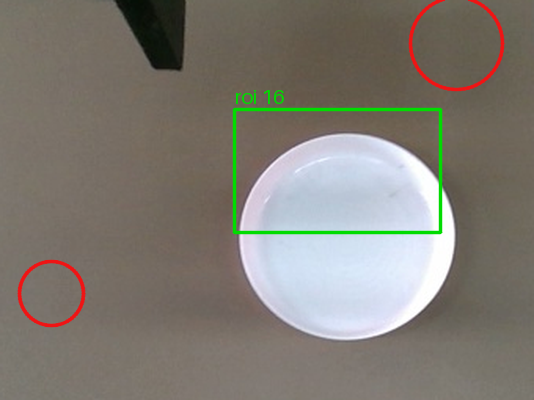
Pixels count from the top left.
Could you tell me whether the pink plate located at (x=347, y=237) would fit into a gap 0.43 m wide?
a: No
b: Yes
b: Yes
